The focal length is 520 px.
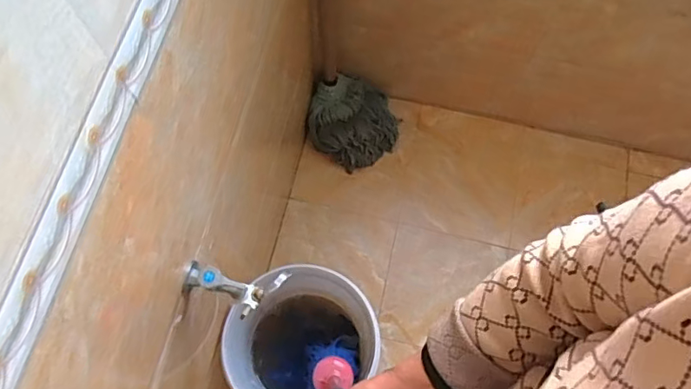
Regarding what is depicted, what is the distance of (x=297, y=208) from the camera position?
136.7cm

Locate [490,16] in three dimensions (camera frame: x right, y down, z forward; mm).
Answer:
(308, -378, 1106)

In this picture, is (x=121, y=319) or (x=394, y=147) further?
(x=394, y=147)

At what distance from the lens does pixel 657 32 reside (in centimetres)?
100.1

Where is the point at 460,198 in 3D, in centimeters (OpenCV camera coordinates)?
(30.8, 1.0, 139.1)

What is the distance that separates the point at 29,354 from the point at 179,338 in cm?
35.2

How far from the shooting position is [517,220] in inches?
54.54

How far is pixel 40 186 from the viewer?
1.217 ft

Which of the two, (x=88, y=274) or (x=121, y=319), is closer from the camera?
(x=88, y=274)

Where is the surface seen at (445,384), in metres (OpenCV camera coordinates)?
(0.090, 0.170, 0.467)

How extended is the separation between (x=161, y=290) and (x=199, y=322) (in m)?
0.20

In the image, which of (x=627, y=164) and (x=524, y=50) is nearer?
(x=524, y=50)

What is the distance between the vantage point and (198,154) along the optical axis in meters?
0.67

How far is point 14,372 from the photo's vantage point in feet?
1.27

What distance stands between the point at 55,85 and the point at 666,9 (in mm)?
1006

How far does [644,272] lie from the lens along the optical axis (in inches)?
11.27

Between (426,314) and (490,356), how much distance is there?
853 millimetres

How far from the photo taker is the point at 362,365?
1078mm

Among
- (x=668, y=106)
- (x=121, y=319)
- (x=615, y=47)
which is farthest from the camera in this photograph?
(x=668, y=106)

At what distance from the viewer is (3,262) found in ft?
1.14

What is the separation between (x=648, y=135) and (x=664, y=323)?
4.127 ft

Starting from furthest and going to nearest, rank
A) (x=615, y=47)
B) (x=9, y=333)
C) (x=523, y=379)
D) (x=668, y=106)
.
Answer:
(x=668, y=106), (x=615, y=47), (x=523, y=379), (x=9, y=333)

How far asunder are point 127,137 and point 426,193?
3.294 ft
